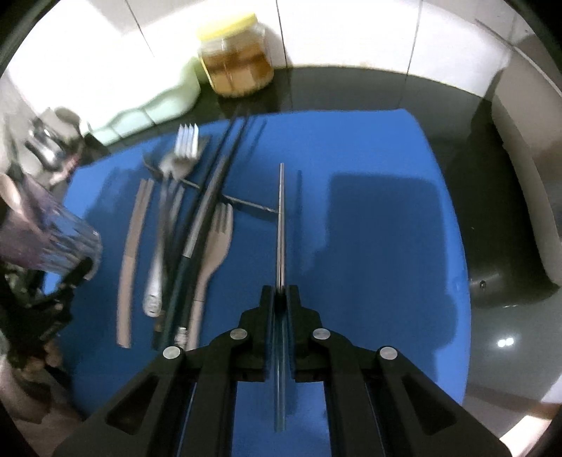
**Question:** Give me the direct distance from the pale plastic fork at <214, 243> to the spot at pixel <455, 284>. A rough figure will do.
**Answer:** 0.21 m.

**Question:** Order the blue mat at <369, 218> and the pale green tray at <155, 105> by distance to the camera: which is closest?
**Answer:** The blue mat.

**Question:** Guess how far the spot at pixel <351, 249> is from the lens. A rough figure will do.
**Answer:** 0.16 m.

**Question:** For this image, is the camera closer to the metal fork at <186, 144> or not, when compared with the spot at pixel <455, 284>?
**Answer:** No.

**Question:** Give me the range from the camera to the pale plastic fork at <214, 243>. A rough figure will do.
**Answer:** 0.17 m.

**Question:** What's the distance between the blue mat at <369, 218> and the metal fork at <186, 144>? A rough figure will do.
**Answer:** 0.19 m.

